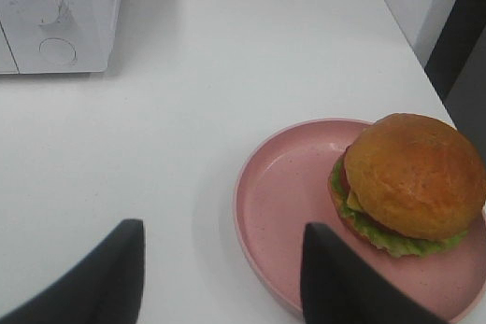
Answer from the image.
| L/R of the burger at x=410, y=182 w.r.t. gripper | right |
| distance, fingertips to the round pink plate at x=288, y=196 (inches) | 11.7 |
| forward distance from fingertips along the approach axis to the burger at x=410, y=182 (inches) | 7.6 |
